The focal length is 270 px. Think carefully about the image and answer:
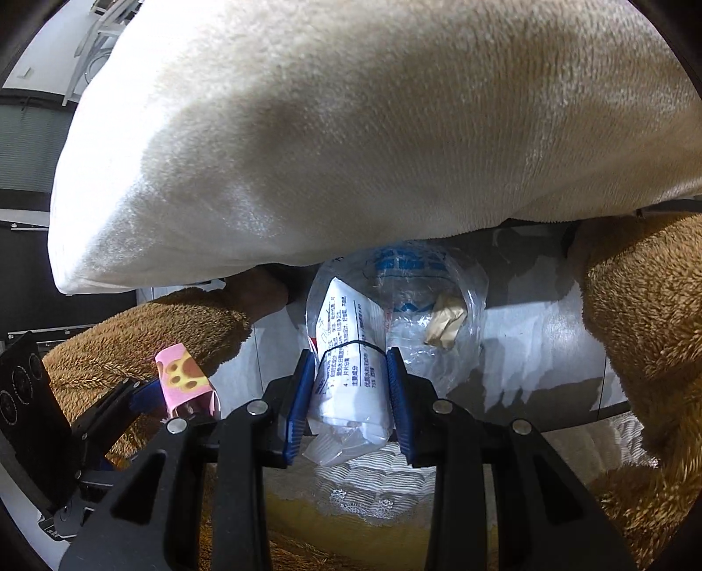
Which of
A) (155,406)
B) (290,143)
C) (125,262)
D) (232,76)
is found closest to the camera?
(232,76)

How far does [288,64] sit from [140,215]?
0.352 feet

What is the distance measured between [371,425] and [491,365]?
410 mm

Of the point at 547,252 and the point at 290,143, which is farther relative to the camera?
the point at 547,252

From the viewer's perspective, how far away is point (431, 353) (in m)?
0.438

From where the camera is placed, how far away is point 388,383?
4.10 inches

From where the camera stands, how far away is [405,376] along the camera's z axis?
95 mm

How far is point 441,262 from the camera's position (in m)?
0.416

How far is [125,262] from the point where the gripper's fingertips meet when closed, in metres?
0.193

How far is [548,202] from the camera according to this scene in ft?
0.340

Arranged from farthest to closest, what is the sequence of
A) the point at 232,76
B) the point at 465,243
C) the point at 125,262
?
the point at 465,243 > the point at 125,262 > the point at 232,76

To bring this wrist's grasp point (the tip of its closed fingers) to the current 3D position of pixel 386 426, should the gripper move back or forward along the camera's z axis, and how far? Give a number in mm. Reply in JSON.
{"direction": "back", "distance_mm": 38}

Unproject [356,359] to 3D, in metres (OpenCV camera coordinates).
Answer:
(0.004, 0.027, 0.104)

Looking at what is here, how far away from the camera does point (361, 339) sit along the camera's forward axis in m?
0.112

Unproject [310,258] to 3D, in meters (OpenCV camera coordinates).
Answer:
(-0.027, -0.024, 0.196)

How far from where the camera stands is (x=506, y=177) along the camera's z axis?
8.6 centimetres

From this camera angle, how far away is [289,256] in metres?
0.183

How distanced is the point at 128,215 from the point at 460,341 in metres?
0.419

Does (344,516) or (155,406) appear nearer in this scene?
(155,406)

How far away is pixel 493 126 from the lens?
0.200ft

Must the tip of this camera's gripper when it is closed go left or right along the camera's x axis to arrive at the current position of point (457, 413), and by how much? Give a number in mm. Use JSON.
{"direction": "right", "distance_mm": 32}

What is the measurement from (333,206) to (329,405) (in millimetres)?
81

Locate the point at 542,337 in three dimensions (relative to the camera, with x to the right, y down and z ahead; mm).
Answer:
(333, 79, 369)

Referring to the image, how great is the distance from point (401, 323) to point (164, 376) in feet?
1.309

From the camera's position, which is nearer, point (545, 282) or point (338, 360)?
point (338, 360)

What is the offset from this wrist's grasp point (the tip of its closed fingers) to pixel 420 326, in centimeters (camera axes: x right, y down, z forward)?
(12.3, 2.3, 31.9)

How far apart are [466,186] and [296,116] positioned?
0.236ft
